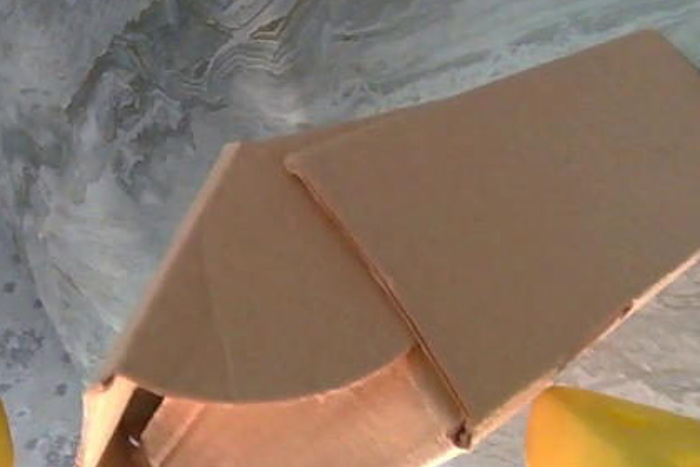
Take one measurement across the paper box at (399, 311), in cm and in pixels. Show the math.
Real size ≈ 4.6 cm
Opposite edges: (311, 133), (468, 449)
Size in the image = √((468 − 311)² + (449 − 133)²) = 353 px
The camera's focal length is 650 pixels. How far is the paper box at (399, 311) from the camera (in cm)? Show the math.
Distance = focal length × real size / size in the image = 650 × 4.6 / 353 = 8.5 cm
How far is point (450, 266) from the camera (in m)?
0.088
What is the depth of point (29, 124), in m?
0.468
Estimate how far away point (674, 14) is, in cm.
13.4
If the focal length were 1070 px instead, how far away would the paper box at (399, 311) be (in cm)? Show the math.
Distance = focal length × real size / size in the image = 1070 × 4.6 / 353 = 13.9 cm
